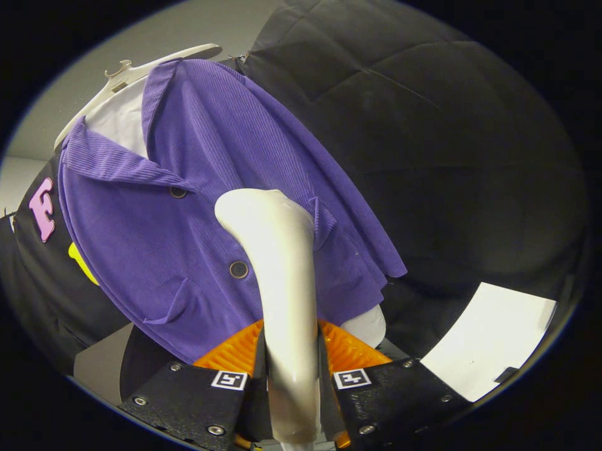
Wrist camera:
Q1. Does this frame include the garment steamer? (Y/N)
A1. Y

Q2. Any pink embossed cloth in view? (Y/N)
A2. N

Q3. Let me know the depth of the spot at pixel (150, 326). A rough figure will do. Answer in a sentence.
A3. The distance between the lens and the spot at pixel (150, 326) is 203 mm.

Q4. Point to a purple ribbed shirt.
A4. (182, 207)

